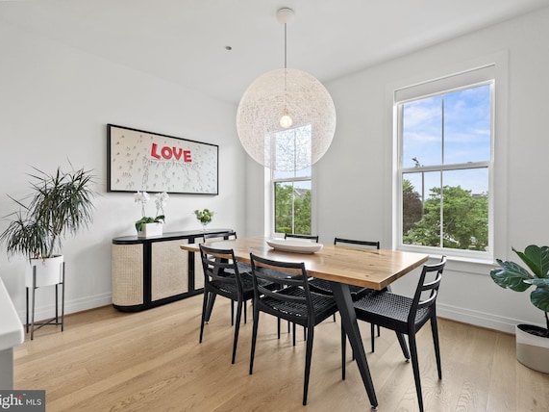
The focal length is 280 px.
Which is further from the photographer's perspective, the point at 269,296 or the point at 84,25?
the point at 84,25

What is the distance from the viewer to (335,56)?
3022 millimetres

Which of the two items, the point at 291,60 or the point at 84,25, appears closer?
the point at 84,25

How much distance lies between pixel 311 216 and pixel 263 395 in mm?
2465

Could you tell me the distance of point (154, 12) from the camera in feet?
7.90

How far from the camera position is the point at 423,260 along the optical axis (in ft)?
6.26

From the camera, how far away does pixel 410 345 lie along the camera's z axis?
4.94 ft

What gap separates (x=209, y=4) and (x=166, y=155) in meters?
1.91

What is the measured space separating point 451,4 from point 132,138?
3.42m

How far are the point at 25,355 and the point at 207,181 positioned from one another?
2.61 meters

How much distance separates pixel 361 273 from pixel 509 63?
7.95ft

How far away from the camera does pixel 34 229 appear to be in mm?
2442

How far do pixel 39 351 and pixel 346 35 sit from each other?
3.75 m

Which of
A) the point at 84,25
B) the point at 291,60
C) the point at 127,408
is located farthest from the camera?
the point at 291,60

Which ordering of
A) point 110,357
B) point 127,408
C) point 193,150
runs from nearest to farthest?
point 127,408 < point 110,357 < point 193,150

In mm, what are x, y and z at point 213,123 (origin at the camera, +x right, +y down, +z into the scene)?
(-905, -1239, 4259)

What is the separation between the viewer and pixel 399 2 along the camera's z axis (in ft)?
7.22

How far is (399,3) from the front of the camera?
87.0 inches

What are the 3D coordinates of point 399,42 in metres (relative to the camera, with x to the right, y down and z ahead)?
(1.25, -1.63, 2.75)

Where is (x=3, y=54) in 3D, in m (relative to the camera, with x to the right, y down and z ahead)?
(-2.42, -1.36, 2.62)

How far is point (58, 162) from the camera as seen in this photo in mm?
2918

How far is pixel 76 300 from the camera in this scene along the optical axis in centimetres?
303

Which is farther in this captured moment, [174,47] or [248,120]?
[174,47]
